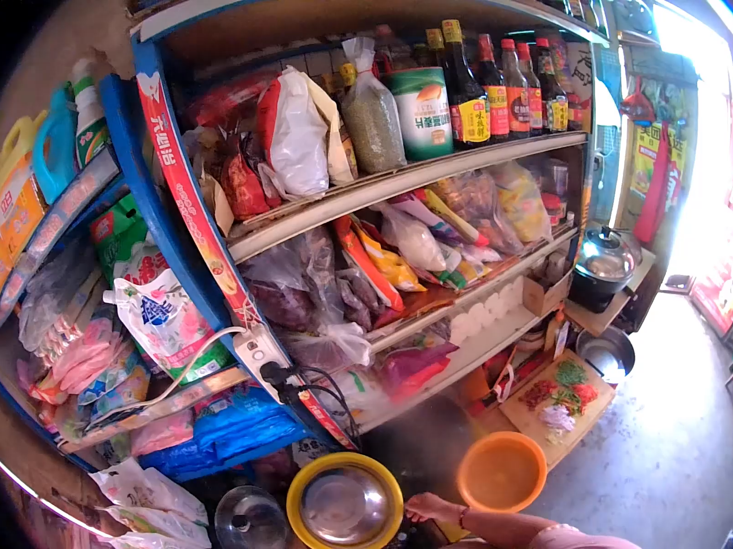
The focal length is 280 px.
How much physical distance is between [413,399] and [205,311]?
64.2cm

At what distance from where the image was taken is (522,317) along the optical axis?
36.98 inches

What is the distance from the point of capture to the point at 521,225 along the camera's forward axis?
2.181 feet

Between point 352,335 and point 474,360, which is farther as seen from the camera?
point 474,360

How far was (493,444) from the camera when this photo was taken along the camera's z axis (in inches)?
25.73

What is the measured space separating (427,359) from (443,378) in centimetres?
10.8

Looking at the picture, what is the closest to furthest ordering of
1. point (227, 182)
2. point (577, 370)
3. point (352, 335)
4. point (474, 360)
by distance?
point (227, 182), point (352, 335), point (474, 360), point (577, 370)

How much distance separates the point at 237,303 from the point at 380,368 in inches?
20.47

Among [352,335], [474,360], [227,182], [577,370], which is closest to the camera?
[227,182]

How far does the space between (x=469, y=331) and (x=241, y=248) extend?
0.782 m

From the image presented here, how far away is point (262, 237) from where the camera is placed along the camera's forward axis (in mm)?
374

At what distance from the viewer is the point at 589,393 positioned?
79.1 centimetres

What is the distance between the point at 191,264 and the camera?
337 mm

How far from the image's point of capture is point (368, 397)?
74.1 centimetres

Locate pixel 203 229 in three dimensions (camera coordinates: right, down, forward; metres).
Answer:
(-0.209, -0.058, 0.315)

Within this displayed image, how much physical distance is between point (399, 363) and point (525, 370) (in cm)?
77.0

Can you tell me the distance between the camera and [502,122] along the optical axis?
0.472 m

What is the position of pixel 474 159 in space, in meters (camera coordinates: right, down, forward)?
(0.193, -0.211, 0.456)

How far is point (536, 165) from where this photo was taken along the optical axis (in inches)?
29.01

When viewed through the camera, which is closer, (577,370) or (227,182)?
(227,182)

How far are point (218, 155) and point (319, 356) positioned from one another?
0.401 m

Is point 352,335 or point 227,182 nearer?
point 227,182

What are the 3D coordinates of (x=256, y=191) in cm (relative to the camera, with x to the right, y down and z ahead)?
(-16.4, -12.3, 38.4)
